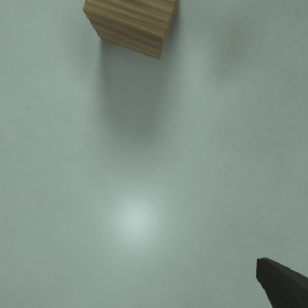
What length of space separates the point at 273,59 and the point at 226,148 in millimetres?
101

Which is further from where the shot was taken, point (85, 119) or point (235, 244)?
point (235, 244)

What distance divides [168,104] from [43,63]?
13.3cm

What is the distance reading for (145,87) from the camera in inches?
9.55

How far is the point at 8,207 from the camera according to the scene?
0.847ft

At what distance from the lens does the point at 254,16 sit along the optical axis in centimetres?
23.4

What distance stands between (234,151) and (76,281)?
0.229 m

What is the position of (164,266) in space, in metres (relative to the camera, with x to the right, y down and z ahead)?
(0.012, 0.128, 0.271)

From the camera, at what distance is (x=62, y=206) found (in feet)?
0.849

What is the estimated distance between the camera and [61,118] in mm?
246

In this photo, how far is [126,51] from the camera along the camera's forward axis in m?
0.237

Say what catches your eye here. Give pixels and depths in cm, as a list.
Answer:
- block (133, 23): 17.5 cm

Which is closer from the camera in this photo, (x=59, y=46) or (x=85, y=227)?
(x=59, y=46)

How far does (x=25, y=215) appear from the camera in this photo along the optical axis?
0.260 m

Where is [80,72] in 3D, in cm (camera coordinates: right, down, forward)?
(-7.4, -8.2, 23.9)

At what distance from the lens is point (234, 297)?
0.277m

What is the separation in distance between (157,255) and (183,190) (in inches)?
3.21
